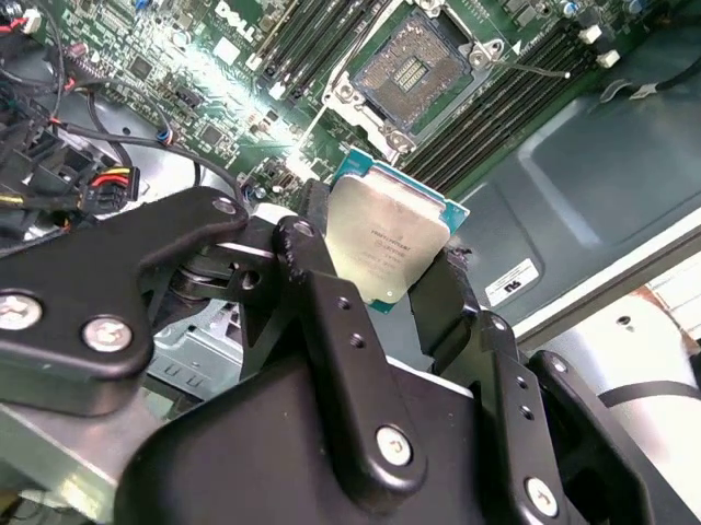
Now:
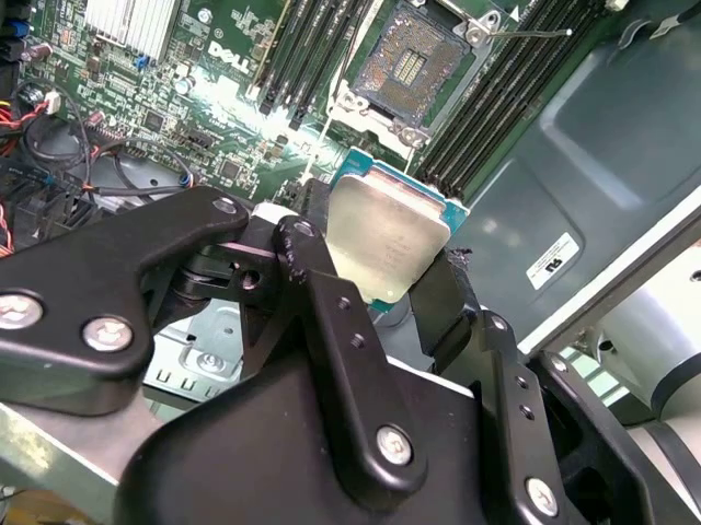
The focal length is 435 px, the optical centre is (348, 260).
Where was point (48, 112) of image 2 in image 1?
[25, 30]
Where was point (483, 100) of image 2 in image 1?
[472, 121]
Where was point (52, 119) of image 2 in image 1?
[27, 39]
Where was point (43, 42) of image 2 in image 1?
out of view
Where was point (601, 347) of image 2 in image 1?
hidden
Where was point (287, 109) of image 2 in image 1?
[284, 87]
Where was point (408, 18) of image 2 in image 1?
[419, 26]
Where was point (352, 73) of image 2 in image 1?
[354, 67]
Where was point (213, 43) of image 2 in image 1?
[221, 2]
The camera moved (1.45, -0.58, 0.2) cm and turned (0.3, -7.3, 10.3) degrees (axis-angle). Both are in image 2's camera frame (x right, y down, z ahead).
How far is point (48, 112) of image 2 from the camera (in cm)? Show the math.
In image 1: (25, 30)
Lens distortion: small
With the camera's turn undone = (25, 30) rotated by (-0.3, 7.3, -10.3) degrees = (73, 103)
Parallax in x = 73 - 48 = 25 px
Pixels from centre = 73 - 348 = -275 px
Depth = (focal length × move right - pixels from centre × move ahead) / parallax = (435 × 1.45 - (-275) × 0.2) / 25 = (630.75 - (-55)) / 25 = 685.75 / 25 = 27.4 cm
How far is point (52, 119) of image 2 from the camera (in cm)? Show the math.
In image 1: (27, 39)
Lens distortion: small
With the camera's turn undone = (27, 39) rotated by (-0.3, 7.3, -10.3) degrees = (76, 111)
Parallax in x = 76 - 52 = 24 px
Pixels from centre = 76 - 348 = -272 px
Depth = (focal length × move right - pixels from centre × move ahead) / parallax = (435 × 1.45 - (-272) × 0.2) / 24 = (630.75 - (-54.4)) / 24 = 685.15 / 24 = 28.5 cm
